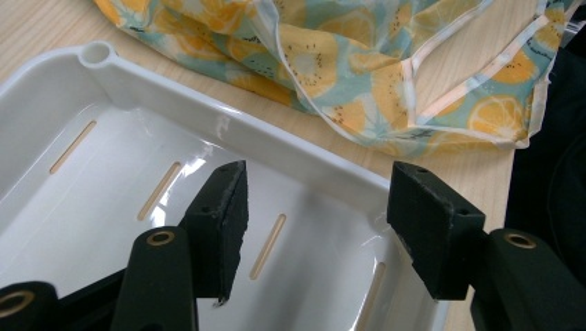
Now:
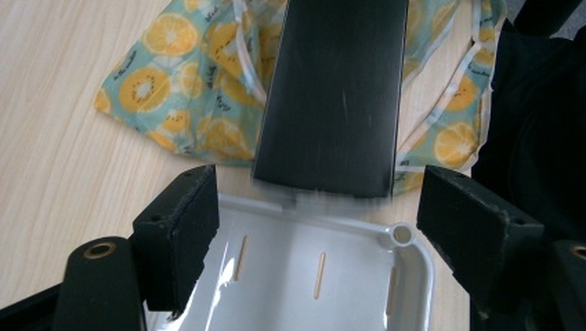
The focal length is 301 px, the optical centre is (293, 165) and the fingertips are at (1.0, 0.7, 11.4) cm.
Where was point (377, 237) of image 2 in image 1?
[369, 214]
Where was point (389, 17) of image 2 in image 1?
out of view
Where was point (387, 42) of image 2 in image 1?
out of view
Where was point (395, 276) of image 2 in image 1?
[382, 276]
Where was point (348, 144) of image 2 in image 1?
out of view
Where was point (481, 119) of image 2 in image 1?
[532, 109]
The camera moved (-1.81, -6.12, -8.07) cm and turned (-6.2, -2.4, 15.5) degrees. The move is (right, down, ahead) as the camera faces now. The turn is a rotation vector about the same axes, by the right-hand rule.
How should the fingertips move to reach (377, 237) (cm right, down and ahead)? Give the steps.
In image 1: (369, 214)
Lens distortion: small
With the camera's turn undone = (369, 214) rotated by (6.2, 2.4, -15.5) degrees = (388, 158)
Shift in y = 158 − 237 = -79 px
Pixels from centre = 158 − 165 = -7 px
Depth = (focal length × move down − pixels from centre × move ahead) / shift = (301 × (-6.12) − (-7) × (-8.07)) / (-79) = (-1842.12 − 56.49) / (-79) = -1898.61 / (-79) = 24.0 cm
Right of the camera = (x − centre x) × depth / focal length = (377 − 293) × 24.0 / 301 = 6.7 cm
Down from the camera = (y − centre y) × depth / focal length = (237 − 165) × 24.0 / 301 = 5.7 cm
From the fingertips = (right, down, depth) − fingertips = (6.7, 5.7, 24.0) − (1.0, 0.7, 11.4) = (5.7, 5.0, 12.6) cm
Would the fingertips close on that exact spot? no
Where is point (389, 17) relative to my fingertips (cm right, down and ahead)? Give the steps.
In image 1: out of view, so can't triangulate
Depth by eye ≈ 14.9 cm
Right of the camera = (x − centre x) × depth / focal length = (389 − 293) × 14.9 / 301 = 4.8 cm
Down from the camera = (y − centre y) × depth / focal length = (17 − 165) × 14.9 / 301 = -7.3 cm
From the fingertips = (right, down, depth) − fingertips = (4.8, -7.3, 14.9) − (1.0, 0.7, 11.4) = (3.8, -8.0, 3.5) cm
Would the fingertips close on that exact spot? no
